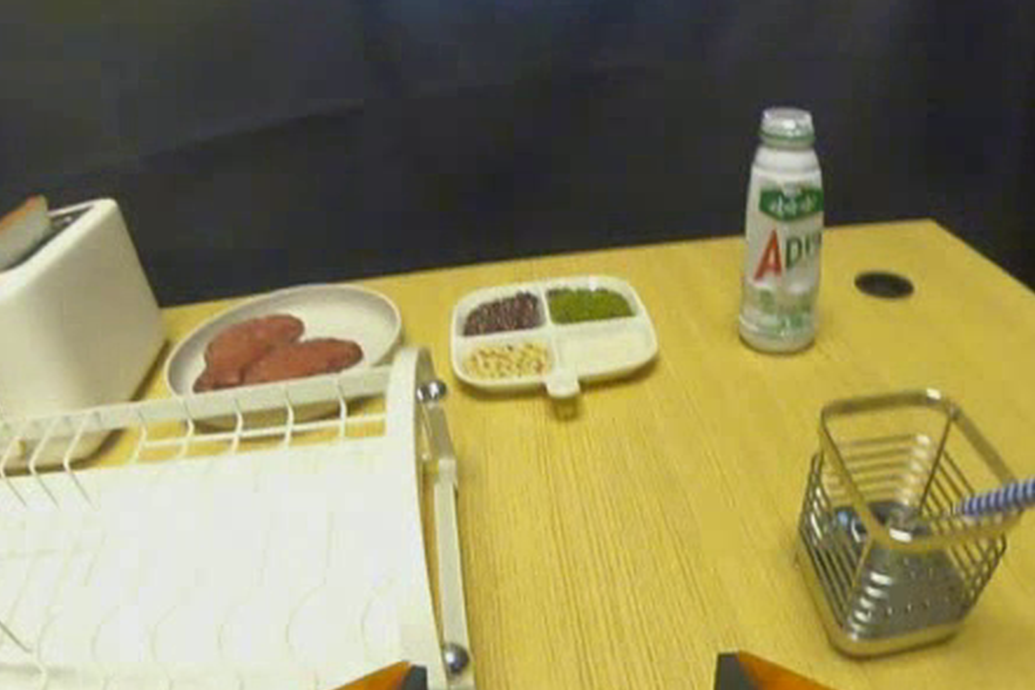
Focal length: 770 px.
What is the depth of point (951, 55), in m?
0.81
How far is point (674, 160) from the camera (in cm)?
83.1
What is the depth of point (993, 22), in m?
0.79
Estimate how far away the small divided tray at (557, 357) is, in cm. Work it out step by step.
True span: about 15.5 cm
Edges: (449, 336), (655, 336)
Span in the image = 655 - 449 = 206 px
Depth = focal length * true span / span in the image = 770 * 15.5 / 206 = 57.9 cm
